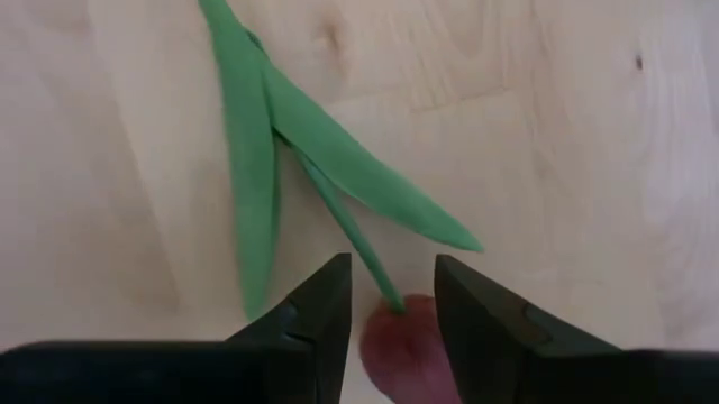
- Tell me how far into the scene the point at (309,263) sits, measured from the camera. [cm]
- 13.2 cm.
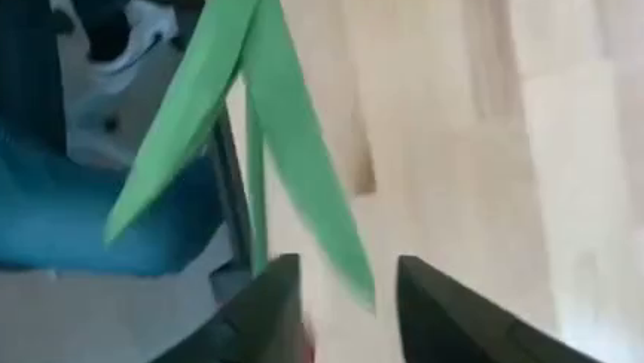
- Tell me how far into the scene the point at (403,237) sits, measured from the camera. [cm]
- 31.4 cm.
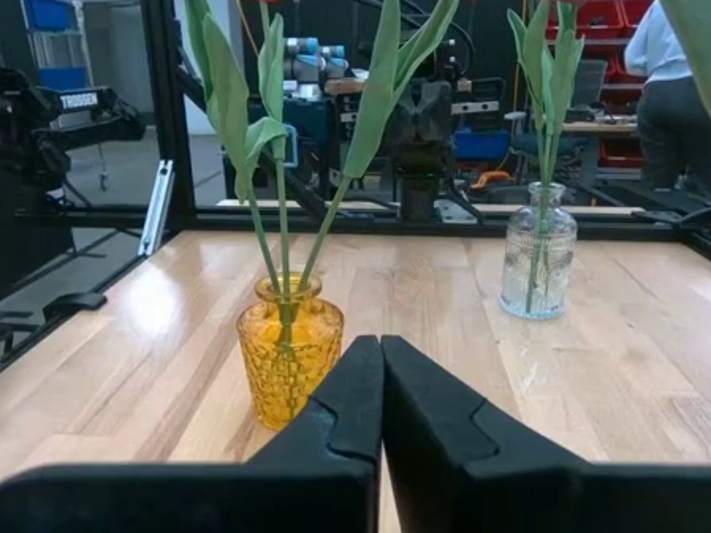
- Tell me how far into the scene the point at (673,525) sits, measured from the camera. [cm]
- 3.7 cm.
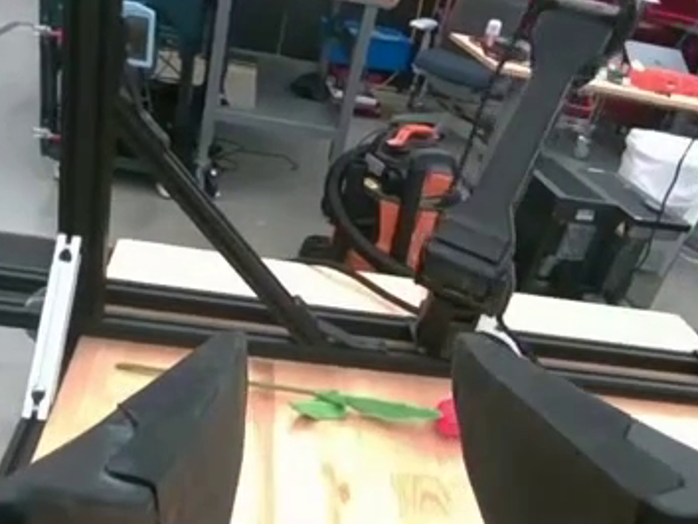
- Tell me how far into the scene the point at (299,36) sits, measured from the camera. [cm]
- 329.0 cm.
